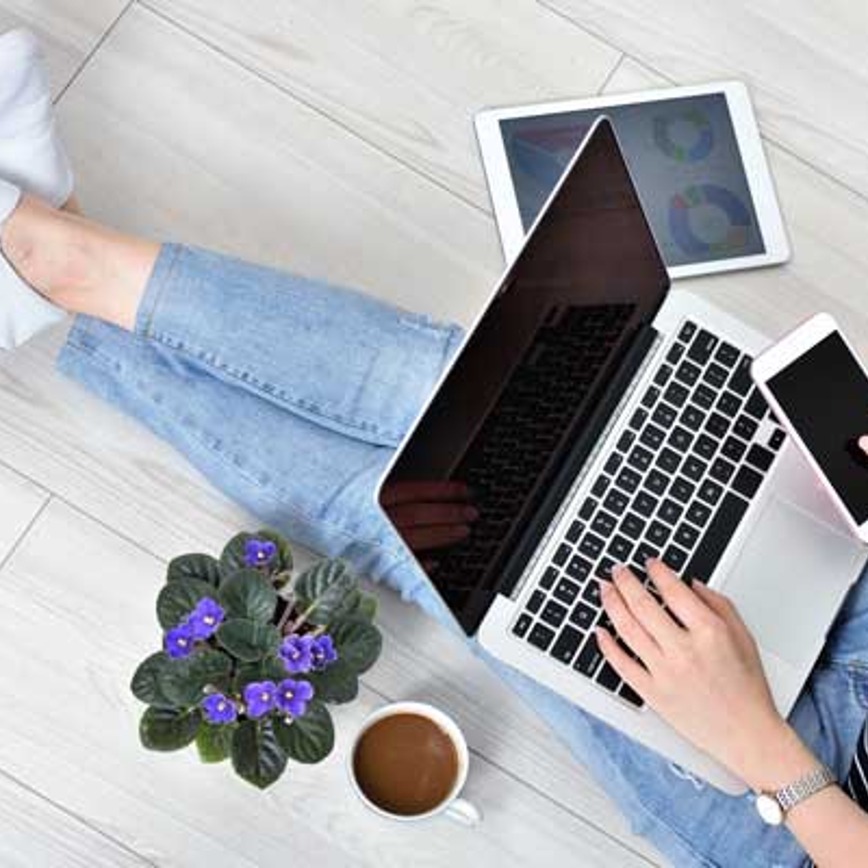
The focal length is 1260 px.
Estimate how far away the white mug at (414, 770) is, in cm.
110.6
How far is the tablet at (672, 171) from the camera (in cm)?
134.0
